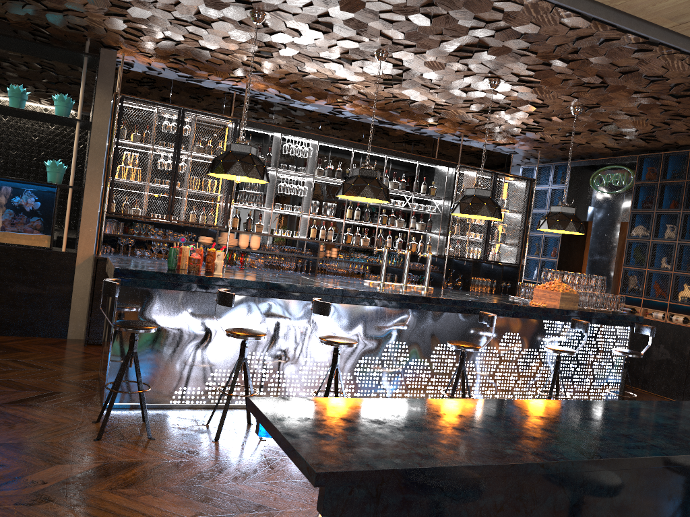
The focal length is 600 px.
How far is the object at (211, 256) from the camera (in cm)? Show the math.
Endpoints: (214, 242), (211, 273)
Physical size ≈ 28.3 cm
Apparent size = √((214 - 211)² + (273 - 242)²) = 31 px
Depth = focal length × physical size / apparent size = 600 × 28.3 / 31 = 547.7 cm
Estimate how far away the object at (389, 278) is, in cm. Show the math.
Endpoints: (377, 277), (397, 278)
Physical size ≈ 31.3 cm
Apparent size = √((397 - 377)² + (278 - 277)²) = 20 px
Depth = focal length × physical size / apparent size = 600 × 31.3 / 20 = 939.0 cm
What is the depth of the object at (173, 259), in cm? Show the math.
Endpoints: (173, 246), (171, 270)
Physical size ≈ 20.9 cm
Apparent size = √((173 - 171)² + (270 - 246)²) = 24 px
Depth = focal length × physical size / apparent size = 600 × 20.9 / 24 = 522.5 cm
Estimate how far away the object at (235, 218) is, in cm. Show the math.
Endpoints: (236, 209), (234, 229)
Physical size ≈ 28.8 cm
Apparent size = √((236 - 234)² + (229 - 209)²) = 20 px
Depth = focal length × physical size / apparent size = 600 × 28.8 / 20 = 864.0 cm
